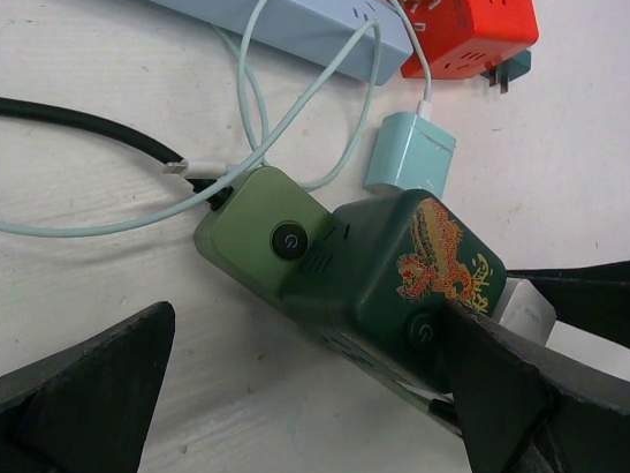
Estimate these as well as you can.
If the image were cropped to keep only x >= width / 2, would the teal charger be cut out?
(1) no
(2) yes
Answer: (1)
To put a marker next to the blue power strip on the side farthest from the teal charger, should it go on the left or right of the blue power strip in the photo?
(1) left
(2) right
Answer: (1)
